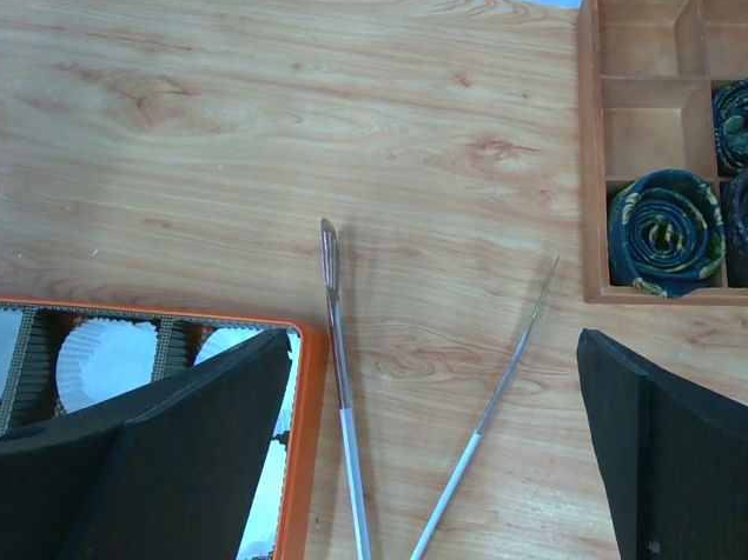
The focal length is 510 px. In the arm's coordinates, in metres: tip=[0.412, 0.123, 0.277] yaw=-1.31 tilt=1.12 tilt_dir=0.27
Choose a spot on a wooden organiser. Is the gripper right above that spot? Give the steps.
Wooden organiser: at (669, 47)
Spot straight below the gripper: (450, 381)
Gap right in the image ≈ 0.193 m
Gap up in the image ≈ 0.287 m
Image right, in the arm's axes = (cos(yaw), sin(yaw)) = (cos(-1.31), sin(-1.31)) = (0.258, -0.966)
Image up, in the arm's axes = (-sin(yaw), cos(yaw)) = (0.966, 0.258)
Move = gap right * image right + gap up * image up = 0.193 * (0.258, -0.966) + 0.287 * (0.966, 0.258) = (0.327, -0.112) m
Target = tip + move = (0.412, 0.123) + (0.327, -0.112) = (0.739, 0.011) m
Length of the move = sqrt(0.327^2 + (-0.112)^2) = 0.346 m
Lined up (within 0.02 m)? 0.346 >= 0.02, so no
